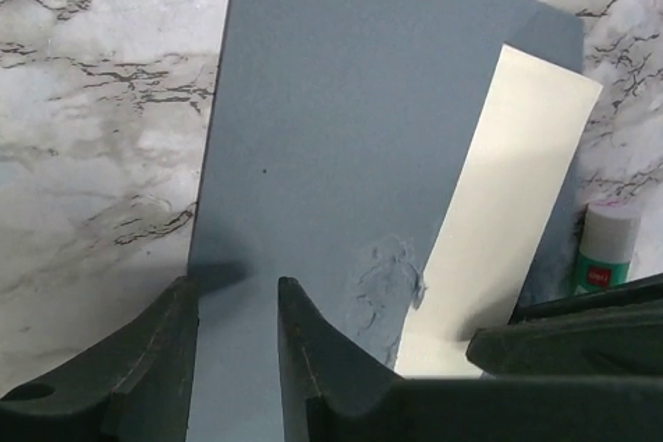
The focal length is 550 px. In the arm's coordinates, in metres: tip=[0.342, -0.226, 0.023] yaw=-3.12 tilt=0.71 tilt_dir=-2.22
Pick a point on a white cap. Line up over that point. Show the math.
White cap: at (610, 221)
Going straight down, the gripper lands at: (223, 277)
Gap right in the picture ≈ 0.166 m
Gap up in the picture ≈ -0.007 m, ignoring height (the point only appears above the landing spot because of the viewpoint)
Picture right, in the arm's axes = (cos(yaw), sin(yaw)) = (cos(-3.12), sin(-3.12)) = (-1.000, -0.022)
Picture up, in the arm's axes = (-sin(yaw), cos(yaw)) = (0.022, -1.000)
Move = gap right · picture right + gap up · picture up = 0.166 · (-1.000, -0.022) + (-0.007) · (0.022, -1.000) = (-0.166, 0.003) m
Goal = tip + move = (0.342, -0.226) + (-0.166, 0.003) = (0.176, -0.223) m
Distance to move = √((-0.166)² + 0.003²) = 0.166 m
Lined up before moving (within 0.02 m)? 0.166 ≥ 0.02, so no
